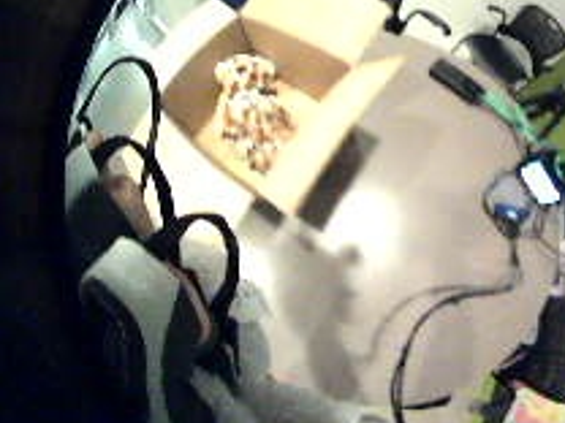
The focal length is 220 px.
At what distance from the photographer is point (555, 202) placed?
212 mm

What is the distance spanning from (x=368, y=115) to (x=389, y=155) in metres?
0.10

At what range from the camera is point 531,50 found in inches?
17.95

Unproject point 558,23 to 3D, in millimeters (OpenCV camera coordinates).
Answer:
(1384, -1168, 178)

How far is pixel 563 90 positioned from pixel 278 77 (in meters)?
0.78

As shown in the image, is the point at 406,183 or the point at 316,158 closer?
the point at 316,158

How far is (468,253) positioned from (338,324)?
287mm

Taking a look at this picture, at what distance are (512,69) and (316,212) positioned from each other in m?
1.43

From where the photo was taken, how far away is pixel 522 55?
1.870ft

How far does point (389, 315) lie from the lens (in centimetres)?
34.6

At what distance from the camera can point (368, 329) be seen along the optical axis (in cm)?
35.1

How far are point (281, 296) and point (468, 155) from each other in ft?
1.56

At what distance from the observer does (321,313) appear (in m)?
0.37

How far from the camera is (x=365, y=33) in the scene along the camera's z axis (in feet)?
0.72

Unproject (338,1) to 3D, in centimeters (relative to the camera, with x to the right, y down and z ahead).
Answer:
(3.0, -28.6, 22.0)

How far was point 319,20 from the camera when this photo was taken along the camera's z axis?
9.56 inches

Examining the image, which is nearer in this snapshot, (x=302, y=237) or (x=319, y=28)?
(x=319, y=28)

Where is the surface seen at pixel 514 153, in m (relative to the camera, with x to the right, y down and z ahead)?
(0.536, -0.132, 0.304)

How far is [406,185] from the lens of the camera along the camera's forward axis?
363mm

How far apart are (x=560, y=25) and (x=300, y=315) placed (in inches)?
75.62

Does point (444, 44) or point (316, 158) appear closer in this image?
point (316, 158)
